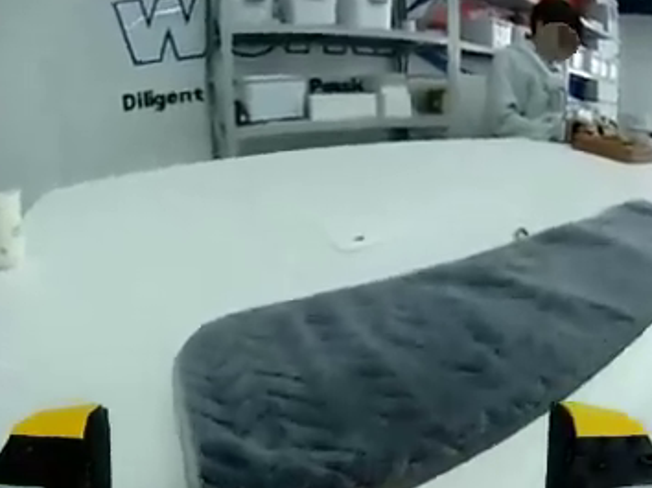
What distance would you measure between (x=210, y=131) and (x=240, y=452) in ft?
8.334

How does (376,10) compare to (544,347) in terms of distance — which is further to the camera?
(376,10)

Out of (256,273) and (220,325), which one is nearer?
(220,325)

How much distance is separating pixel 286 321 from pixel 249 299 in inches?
2.20

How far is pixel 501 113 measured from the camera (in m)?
1.381

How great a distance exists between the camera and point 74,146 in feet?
6.657

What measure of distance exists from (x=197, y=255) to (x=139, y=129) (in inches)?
88.33

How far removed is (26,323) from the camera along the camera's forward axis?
26.3 cm

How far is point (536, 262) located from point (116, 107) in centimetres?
249.4

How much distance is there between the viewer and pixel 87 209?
0.577m

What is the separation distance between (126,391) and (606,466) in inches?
9.48

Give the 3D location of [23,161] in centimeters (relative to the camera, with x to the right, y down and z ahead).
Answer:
(-186.8, -50.3, 183.5)

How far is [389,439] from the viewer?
0.553ft

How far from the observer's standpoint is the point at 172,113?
229.5cm

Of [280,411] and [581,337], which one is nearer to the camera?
[280,411]

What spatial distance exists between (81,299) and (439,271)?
0.325 metres

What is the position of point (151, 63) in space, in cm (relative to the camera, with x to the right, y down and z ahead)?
(-110.5, -114.2, 211.5)

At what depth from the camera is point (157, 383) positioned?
0.216 meters

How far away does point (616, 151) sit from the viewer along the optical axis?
1.009 m

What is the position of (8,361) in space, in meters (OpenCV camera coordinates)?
(-0.241, 0.091, 0.214)

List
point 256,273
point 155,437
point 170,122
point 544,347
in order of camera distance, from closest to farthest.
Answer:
point 155,437, point 544,347, point 256,273, point 170,122

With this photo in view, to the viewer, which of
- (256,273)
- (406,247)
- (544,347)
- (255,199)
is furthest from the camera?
(255,199)

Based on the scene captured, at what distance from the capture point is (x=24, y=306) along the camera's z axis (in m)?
0.289
